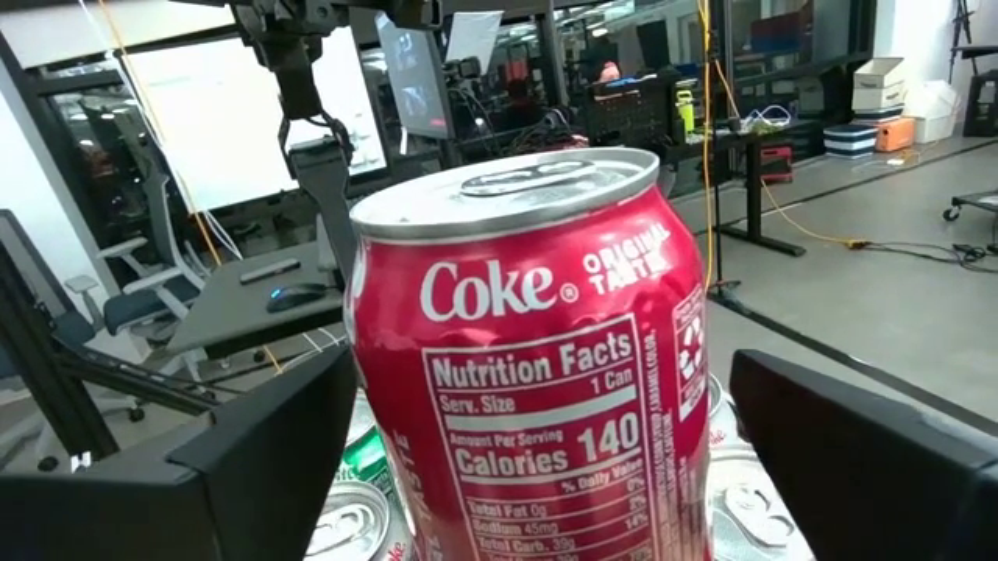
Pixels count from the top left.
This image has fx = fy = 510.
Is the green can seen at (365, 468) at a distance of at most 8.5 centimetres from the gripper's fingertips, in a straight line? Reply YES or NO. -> NO
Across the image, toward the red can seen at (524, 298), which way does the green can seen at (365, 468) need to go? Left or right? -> right
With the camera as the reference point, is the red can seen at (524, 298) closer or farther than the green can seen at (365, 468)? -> closer
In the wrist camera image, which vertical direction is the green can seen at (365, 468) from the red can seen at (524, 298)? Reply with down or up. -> down
